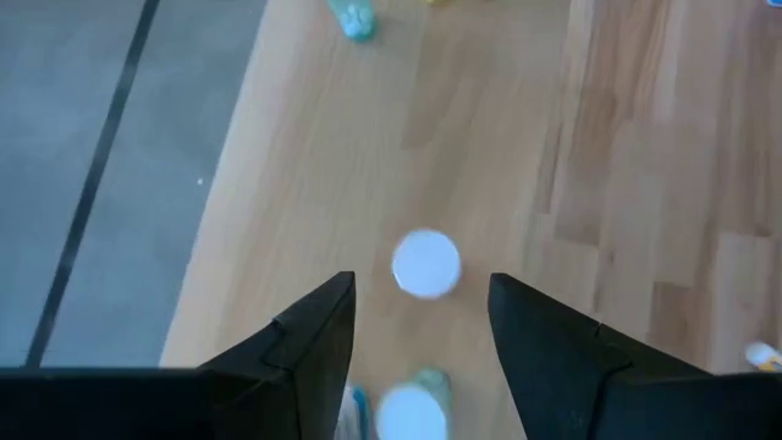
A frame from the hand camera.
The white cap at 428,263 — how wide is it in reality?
Approximately 2.7 cm
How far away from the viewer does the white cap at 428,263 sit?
Approximately 15.7 cm
